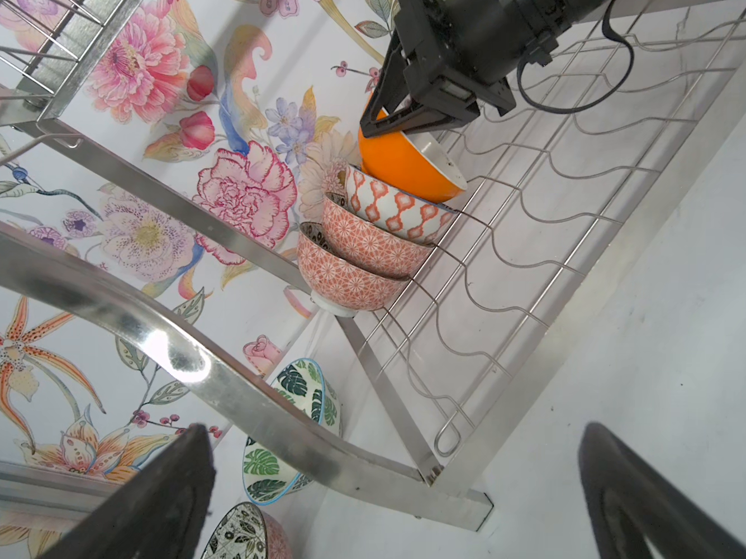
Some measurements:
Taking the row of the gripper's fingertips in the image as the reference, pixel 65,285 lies above it.
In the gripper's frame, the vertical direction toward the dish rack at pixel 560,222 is down.
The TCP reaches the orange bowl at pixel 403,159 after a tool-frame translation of 5 mm right, 3 mm up and 226 mm forward.
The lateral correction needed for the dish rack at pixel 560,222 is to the right.
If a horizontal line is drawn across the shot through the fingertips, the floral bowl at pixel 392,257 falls above it.
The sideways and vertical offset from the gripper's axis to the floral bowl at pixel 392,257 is 4 mm left and 74 mm down.
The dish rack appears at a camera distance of 318 mm.
